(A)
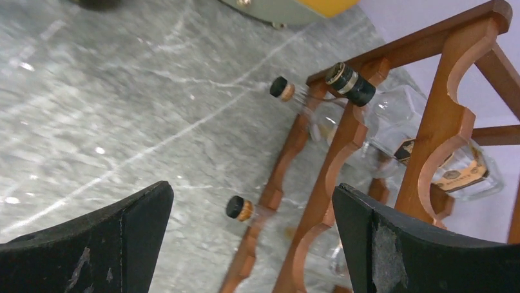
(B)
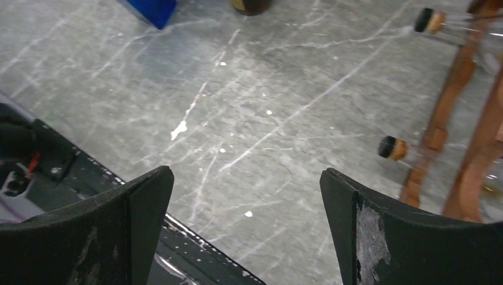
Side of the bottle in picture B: right.
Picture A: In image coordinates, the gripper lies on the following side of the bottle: left.
